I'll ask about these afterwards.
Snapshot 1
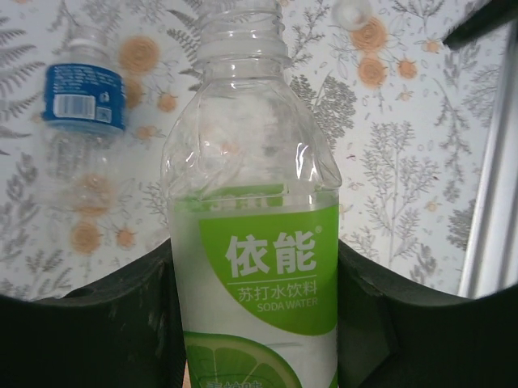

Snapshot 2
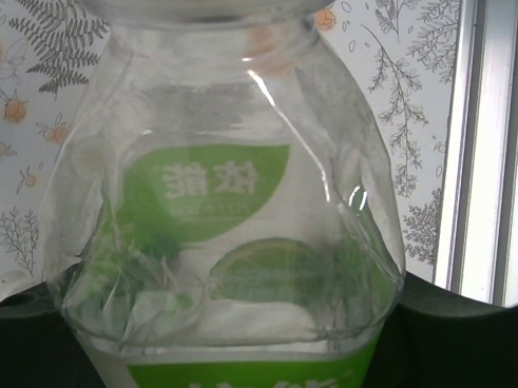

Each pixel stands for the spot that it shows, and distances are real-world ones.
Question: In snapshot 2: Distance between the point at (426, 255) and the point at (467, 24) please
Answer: About 0.173 m

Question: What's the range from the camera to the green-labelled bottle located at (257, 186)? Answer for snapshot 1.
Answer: About 0.091 m

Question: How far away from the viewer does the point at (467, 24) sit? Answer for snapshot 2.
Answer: About 0.305 m

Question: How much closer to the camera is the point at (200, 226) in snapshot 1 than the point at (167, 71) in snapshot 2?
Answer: 0.233 m

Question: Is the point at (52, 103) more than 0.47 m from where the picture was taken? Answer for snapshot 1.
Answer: Nope

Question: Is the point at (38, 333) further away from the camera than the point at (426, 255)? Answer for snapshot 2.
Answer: Nope

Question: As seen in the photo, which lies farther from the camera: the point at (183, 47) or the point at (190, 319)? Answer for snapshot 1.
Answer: The point at (183, 47)

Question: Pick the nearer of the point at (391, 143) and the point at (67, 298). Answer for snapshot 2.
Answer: The point at (67, 298)

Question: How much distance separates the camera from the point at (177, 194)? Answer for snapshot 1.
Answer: About 0.095 m

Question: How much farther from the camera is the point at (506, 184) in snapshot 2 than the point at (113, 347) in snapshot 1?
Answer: 0.238 m

